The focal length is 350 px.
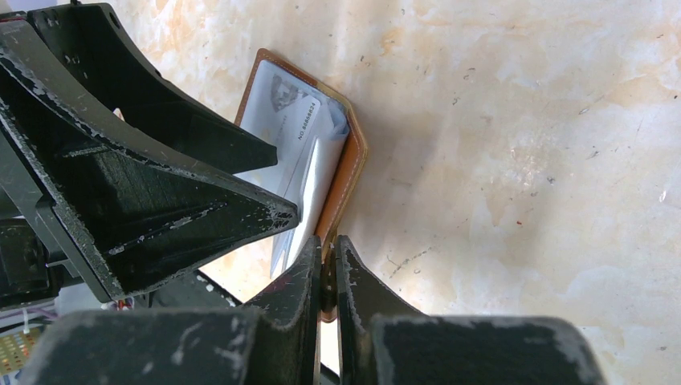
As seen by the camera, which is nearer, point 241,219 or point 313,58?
point 241,219

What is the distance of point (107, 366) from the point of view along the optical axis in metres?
0.030

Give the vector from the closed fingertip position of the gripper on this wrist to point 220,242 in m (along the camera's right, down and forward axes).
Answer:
(-0.050, 0.001, 0.007)

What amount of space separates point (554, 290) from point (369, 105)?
0.127 metres

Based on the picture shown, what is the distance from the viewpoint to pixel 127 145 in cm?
11.7

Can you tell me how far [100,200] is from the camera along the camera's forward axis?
0.424ft

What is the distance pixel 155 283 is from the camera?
145 millimetres

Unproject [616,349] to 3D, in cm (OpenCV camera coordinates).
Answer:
(10.9, 6.1, 13.5)

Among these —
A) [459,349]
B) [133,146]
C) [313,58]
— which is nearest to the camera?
[459,349]

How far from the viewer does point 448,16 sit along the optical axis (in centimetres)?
16.3

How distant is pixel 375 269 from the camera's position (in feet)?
0.665

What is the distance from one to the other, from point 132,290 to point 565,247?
0.180 metres

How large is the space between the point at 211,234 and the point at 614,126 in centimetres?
16.7

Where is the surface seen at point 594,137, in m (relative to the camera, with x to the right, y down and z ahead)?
(0.098, -0.022, 0.133)

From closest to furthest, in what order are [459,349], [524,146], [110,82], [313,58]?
[459,349]
[524,146]
[110,82]
[313,58]

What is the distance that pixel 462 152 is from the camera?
0.542ft

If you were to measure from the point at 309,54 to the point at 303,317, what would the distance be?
186mm

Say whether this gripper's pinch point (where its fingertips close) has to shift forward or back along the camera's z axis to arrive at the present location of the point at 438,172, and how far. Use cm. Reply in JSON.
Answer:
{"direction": "forward", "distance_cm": 2.5}

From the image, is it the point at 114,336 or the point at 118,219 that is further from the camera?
the point at 118,219

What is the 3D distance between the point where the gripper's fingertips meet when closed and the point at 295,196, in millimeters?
69

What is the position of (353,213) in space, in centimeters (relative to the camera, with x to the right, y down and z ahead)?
(0.8, 1.1, 20.9)

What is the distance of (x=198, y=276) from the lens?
0.327 metres

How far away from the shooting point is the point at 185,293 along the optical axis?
1.124ft

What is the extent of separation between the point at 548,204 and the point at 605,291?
0.129 feet

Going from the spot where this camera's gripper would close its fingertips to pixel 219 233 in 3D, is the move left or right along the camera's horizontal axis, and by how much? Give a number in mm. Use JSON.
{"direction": "left", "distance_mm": 50}

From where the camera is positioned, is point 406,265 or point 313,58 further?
point 313,58

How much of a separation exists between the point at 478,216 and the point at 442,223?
0.72 inches
